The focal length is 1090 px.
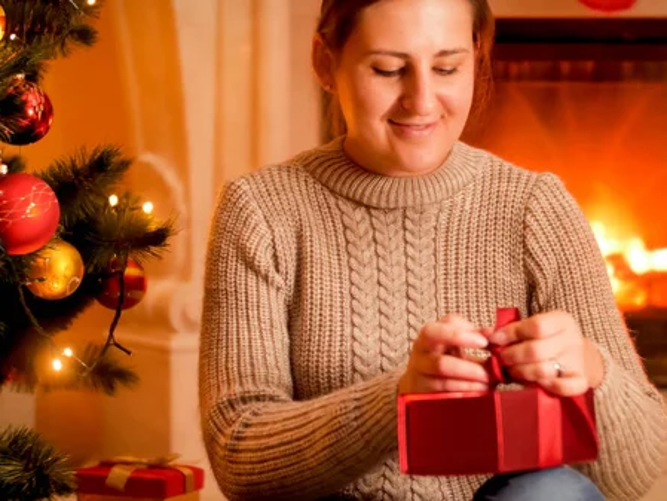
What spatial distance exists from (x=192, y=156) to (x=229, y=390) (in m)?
1.19

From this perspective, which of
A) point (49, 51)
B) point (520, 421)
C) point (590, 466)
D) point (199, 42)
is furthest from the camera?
point (199, 42)

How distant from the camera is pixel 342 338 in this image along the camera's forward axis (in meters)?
1.18

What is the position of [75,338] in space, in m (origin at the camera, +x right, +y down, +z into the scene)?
(-0.56, 0.19, 2.40)

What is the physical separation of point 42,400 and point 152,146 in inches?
24.9

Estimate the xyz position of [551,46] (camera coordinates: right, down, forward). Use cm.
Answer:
(48, -45, 238)

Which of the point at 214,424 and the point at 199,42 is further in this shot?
the point at 199,42

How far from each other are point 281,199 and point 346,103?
5.7 inches

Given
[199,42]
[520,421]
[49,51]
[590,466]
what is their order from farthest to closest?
[199,42] > [49,51] > [590,466] > [520,421]

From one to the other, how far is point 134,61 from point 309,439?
4.71 ft

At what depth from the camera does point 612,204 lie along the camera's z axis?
7.94 feet

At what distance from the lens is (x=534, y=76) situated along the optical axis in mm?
2397

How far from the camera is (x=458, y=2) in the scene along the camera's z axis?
1.11 meters

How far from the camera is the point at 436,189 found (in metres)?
1.21

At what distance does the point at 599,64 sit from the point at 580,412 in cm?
164

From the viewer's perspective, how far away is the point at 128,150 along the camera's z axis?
229 centimetres

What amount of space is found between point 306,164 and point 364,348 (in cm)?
23

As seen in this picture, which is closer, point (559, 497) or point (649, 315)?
point (559, 497)

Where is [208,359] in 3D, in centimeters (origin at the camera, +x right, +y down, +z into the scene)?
(-13, 12, 117)

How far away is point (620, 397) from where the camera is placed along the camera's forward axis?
0.99m

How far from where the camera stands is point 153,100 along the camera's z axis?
2268mm

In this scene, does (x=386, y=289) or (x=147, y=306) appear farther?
(x=147, y=306)

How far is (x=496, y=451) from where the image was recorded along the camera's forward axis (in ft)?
2.77
